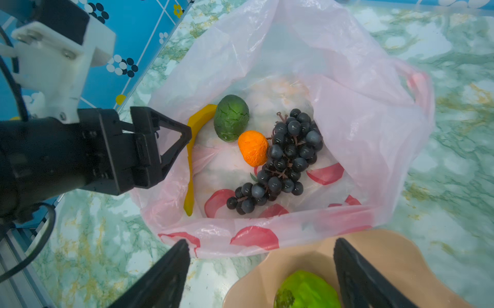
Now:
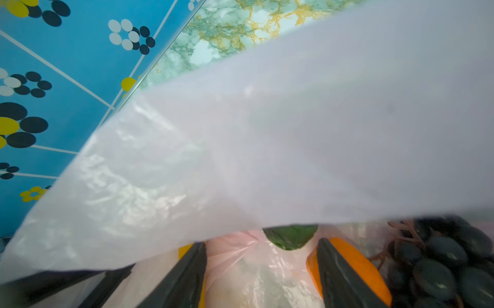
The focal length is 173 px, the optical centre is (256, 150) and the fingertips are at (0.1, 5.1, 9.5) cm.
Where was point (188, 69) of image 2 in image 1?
[164, 78]
